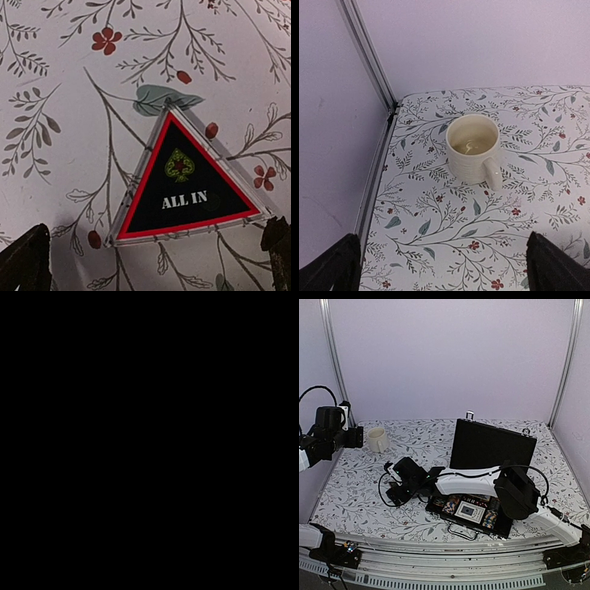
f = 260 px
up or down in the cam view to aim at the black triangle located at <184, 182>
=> Up, as the camera sees it.
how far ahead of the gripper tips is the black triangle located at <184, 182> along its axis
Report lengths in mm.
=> Looks like 18 millimetres.
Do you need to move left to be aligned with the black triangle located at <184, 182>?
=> no
